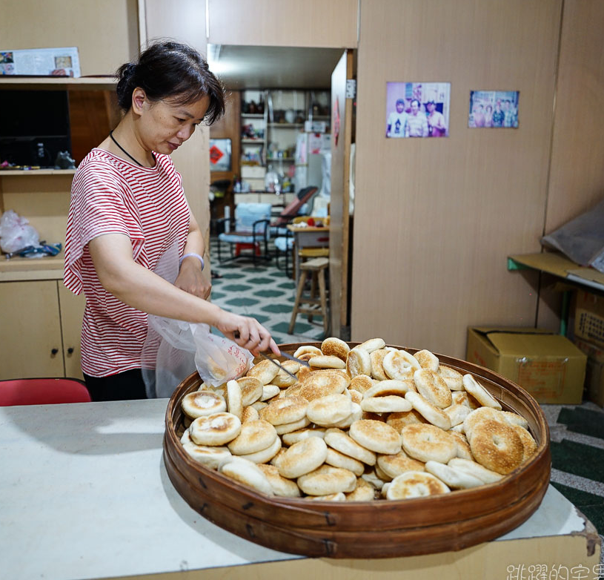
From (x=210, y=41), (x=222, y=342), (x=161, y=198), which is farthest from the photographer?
(x=210, y=41)

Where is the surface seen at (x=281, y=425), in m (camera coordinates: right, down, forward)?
(-0.04, 0.27, 1.09)

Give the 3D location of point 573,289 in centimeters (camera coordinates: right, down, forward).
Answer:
(177, 0, 351)

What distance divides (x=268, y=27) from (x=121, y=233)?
237 cm

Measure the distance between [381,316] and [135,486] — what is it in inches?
103

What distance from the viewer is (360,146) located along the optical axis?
333cm

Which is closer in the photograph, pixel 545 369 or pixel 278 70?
pixel 545 369

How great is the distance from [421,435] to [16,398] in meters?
1.25

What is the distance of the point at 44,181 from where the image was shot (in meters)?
3.45

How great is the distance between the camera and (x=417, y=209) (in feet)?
11.2

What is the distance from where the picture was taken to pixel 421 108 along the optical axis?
330cm

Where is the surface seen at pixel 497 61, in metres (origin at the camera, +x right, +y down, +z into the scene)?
(1.19, -1.39, 3.27)

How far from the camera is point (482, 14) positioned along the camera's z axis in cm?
321

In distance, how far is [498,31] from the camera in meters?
3.24

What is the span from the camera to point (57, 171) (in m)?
3.14

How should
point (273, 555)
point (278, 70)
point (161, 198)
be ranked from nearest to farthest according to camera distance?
point (273, 555), point (161, 198), point (278, 70)

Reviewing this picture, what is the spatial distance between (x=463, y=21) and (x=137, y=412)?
9.83ft

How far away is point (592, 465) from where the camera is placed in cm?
261

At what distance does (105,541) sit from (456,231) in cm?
300

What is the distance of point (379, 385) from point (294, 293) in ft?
16.6

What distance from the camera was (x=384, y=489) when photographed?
0.93 meters

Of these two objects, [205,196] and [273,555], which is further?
[205,196]

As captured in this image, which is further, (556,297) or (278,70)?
(278,70)
